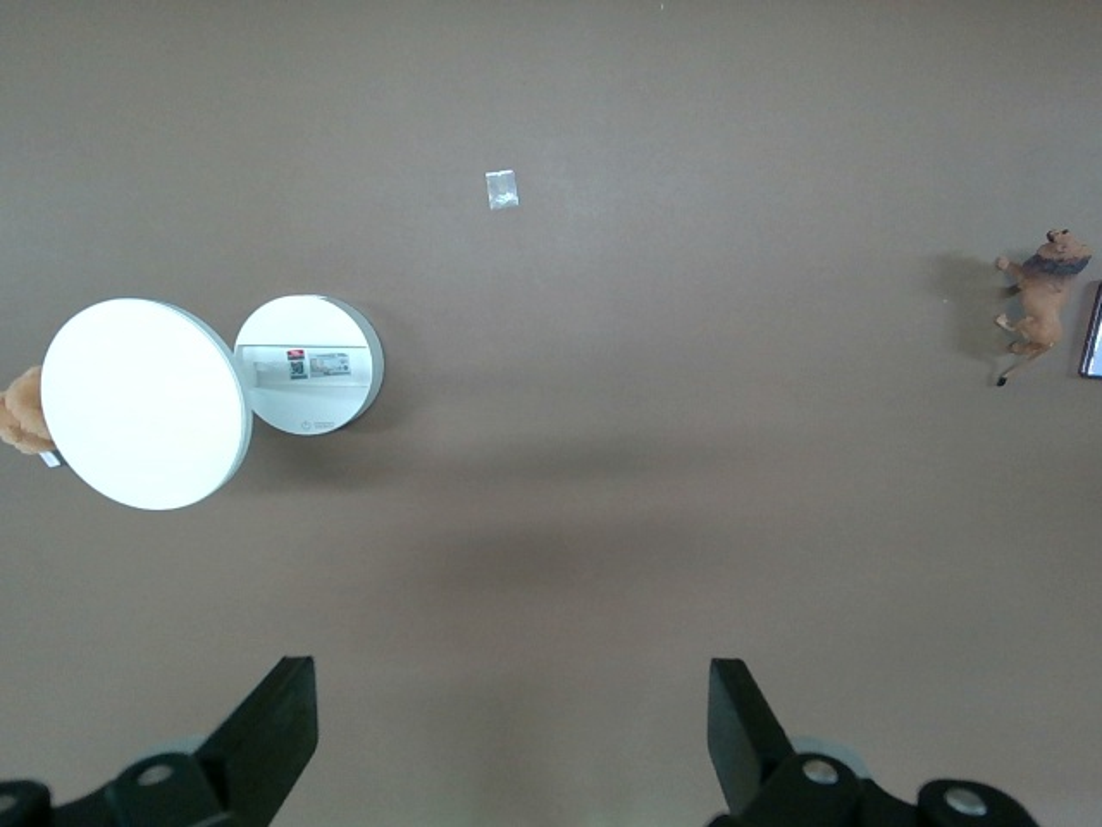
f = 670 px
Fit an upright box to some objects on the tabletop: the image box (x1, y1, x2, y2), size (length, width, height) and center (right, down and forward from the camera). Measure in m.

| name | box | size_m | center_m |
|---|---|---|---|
| brown lion figurine | [995, 229, 1092, 386] | [0.119, 0.047, 0.069] | [0.392, -0.086, 0.544] |

